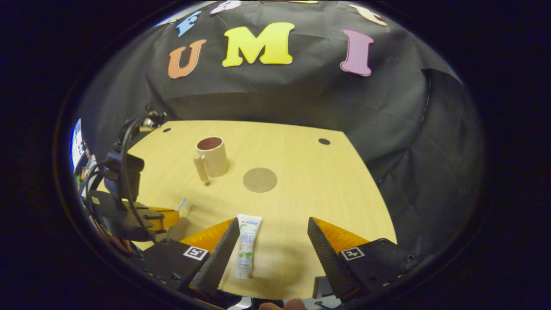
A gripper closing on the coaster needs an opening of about 9.2 cm.
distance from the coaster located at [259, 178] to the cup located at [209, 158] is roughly 14.6 cm
